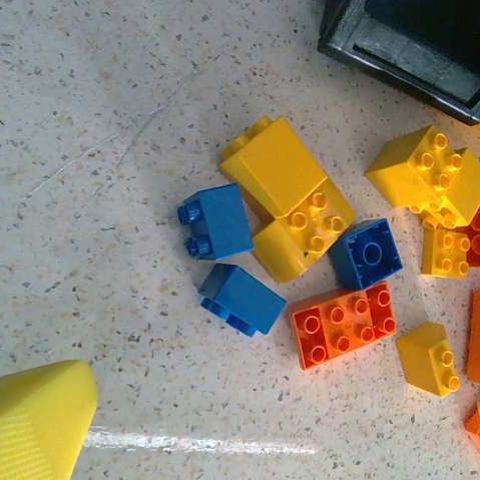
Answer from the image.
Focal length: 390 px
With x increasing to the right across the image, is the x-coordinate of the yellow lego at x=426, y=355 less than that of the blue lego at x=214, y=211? No.
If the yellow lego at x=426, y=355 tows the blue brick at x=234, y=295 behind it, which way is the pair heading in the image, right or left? Right.
